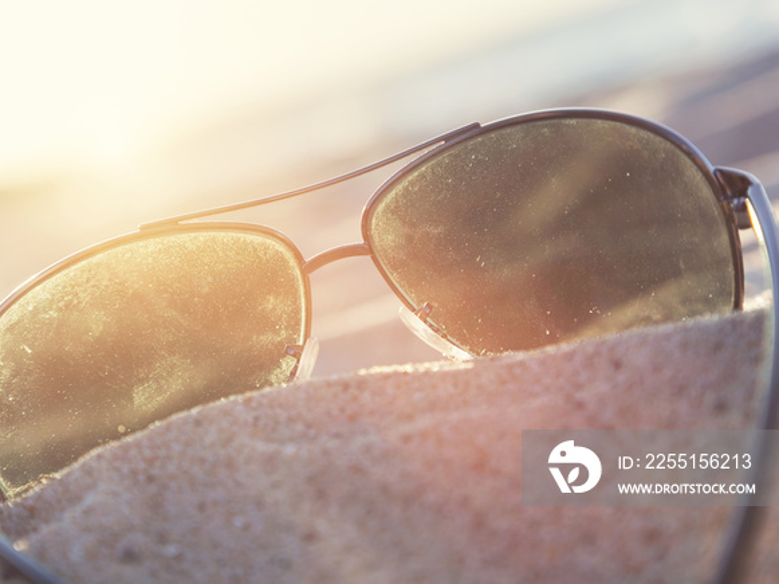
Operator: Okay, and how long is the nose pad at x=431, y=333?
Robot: 1.4 cm
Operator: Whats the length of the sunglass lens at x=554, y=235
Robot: 5.9 cm
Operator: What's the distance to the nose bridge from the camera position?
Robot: 15.7 cm
